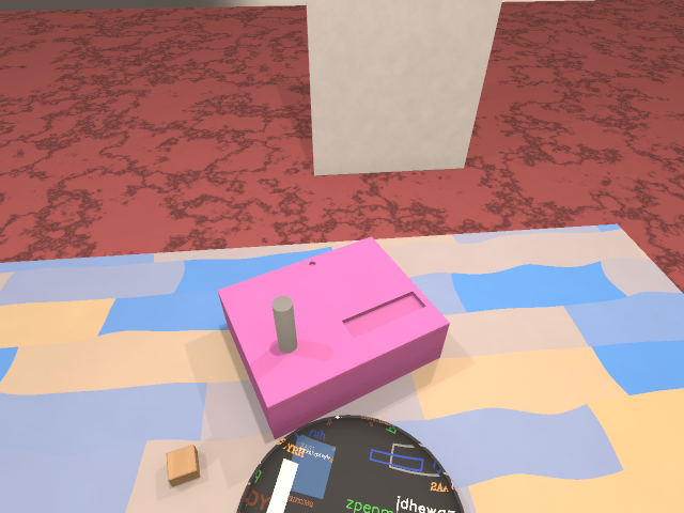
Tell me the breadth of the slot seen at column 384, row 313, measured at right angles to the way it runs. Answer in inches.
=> About 1 inch
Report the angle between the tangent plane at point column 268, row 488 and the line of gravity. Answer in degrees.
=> About 68°
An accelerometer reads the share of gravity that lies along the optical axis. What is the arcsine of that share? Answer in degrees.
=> About 43°
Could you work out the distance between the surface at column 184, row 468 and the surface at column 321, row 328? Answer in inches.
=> About 6 inches
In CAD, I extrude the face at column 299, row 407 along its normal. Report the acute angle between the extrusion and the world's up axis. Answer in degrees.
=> About 90°
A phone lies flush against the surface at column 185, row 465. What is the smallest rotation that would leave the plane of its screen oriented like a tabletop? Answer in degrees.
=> About 0°
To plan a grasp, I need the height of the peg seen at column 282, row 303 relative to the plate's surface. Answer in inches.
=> About 2 inches
